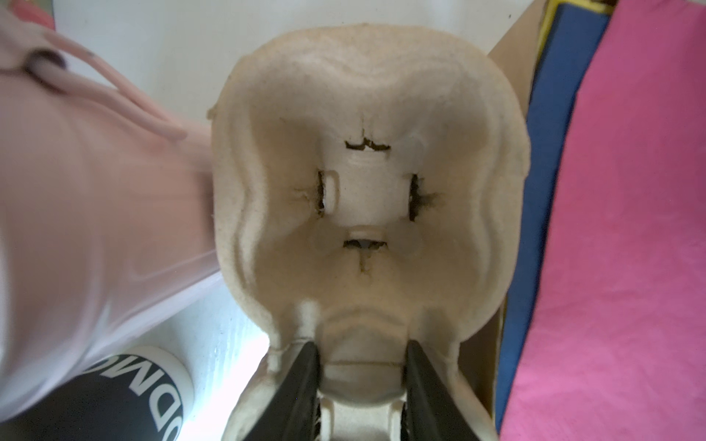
vertical distance from gripper axis to the pink napkin seen at (611,377) (tool frame) in centimetres?
Answer:
down 1.1
Is the pink napkin seen at (611,377) right of the gripper or left of it?
Answer:
right
